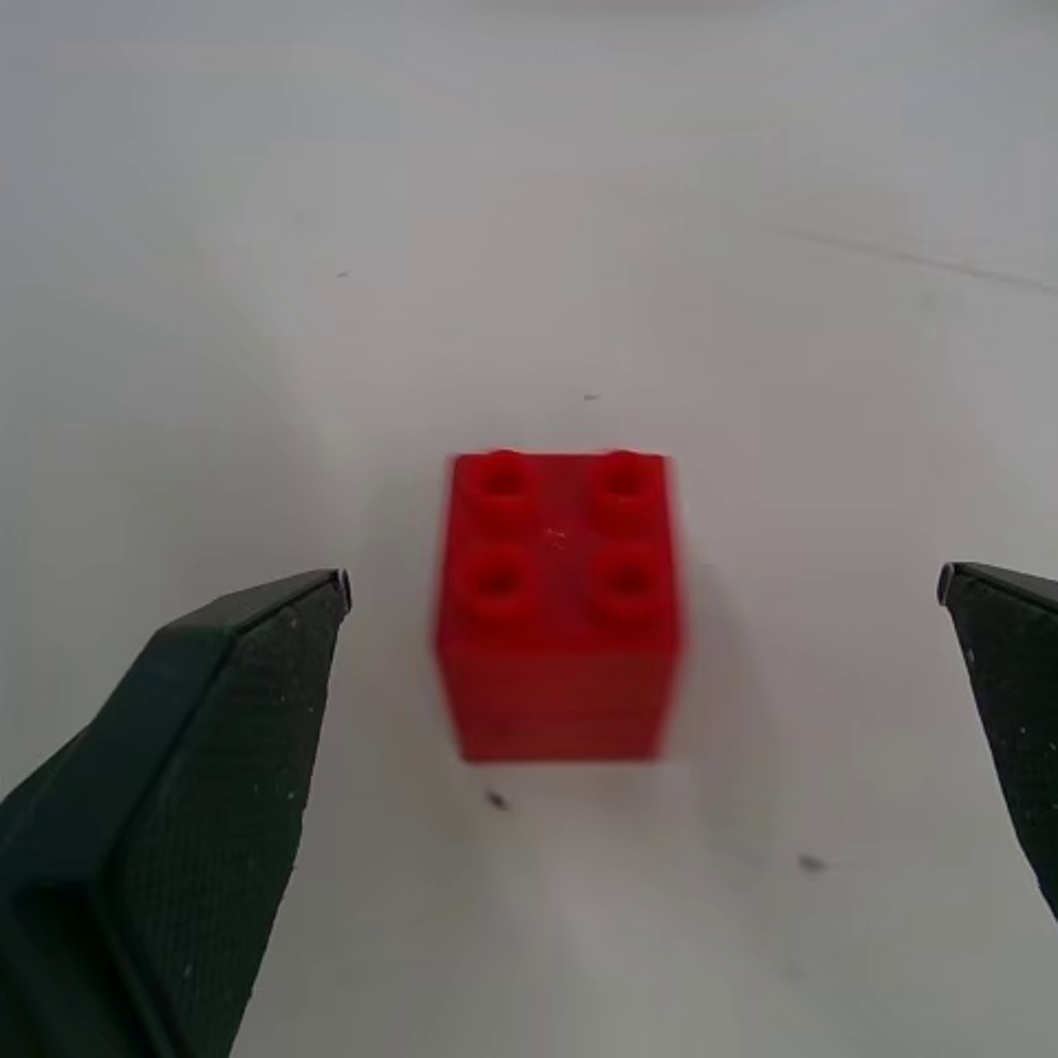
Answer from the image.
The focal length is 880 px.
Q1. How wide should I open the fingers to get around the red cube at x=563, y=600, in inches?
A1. I'd put it at 1.2 in.

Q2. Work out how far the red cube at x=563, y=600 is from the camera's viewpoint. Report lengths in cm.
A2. It's about 11.3 cm away.

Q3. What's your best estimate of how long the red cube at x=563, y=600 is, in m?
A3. Looks like 0.047 m.

